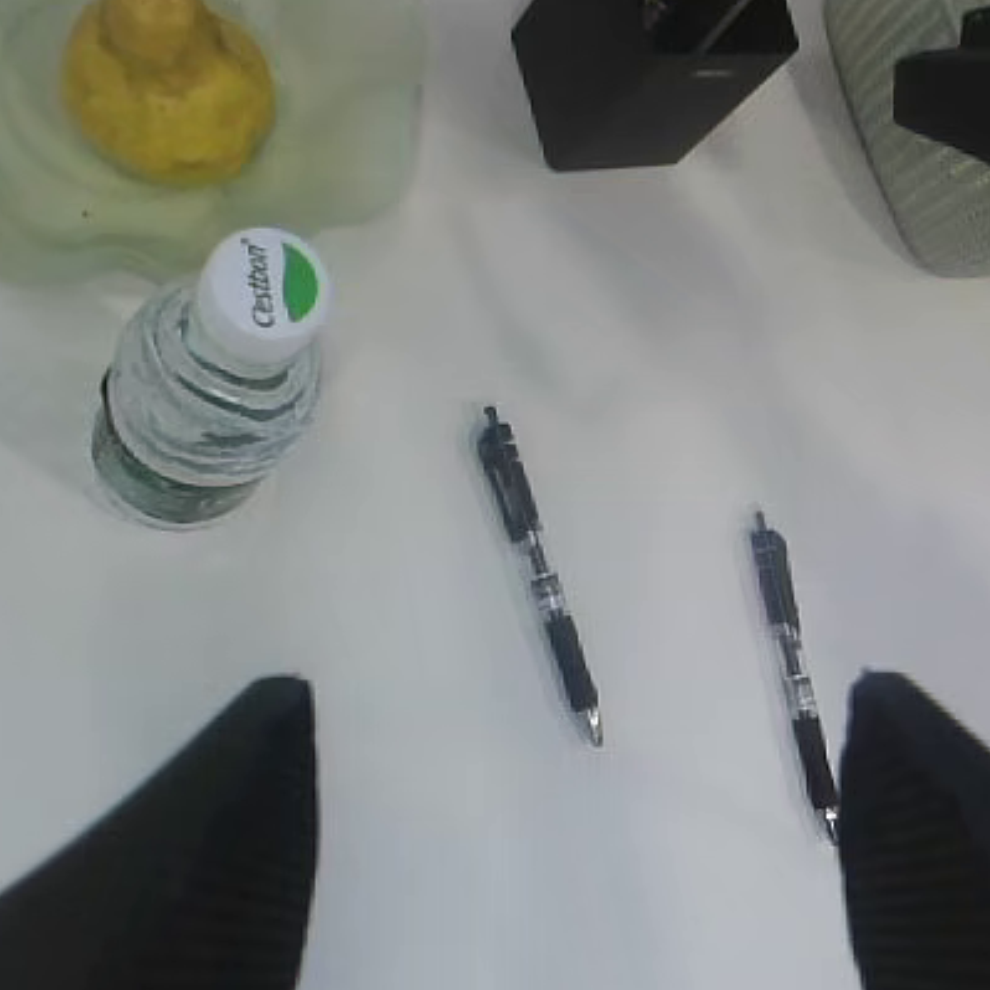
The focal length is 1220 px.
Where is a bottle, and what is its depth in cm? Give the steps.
Pixel: (214, 380)
Edges: (139, 313), (292, 440)
Size in pixels = √((292 - 139)² + (440 - 313)²) = 199 px
Real size ≈ 5.6 cm
Distance = focal length · real size / size in pixels = 1220 · 5.6 / 199 = 34.3 cm
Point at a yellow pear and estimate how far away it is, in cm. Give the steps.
Pixel: (169, 90)
Edges: (103, 153), (226, 20)
Size in pixels = √((226 - 103)² + (153 - 20)²) = 181 px
Real size ≈ 6.7 cm
Distance = focal length · real size / size in pixels = 1220 · 6.7 / 181 = 45.2 cm
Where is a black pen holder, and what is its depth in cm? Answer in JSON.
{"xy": [621, 95], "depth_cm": 51.0}
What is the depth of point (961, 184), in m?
0.597
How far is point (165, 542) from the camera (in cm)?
45.3
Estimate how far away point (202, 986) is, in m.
0.085
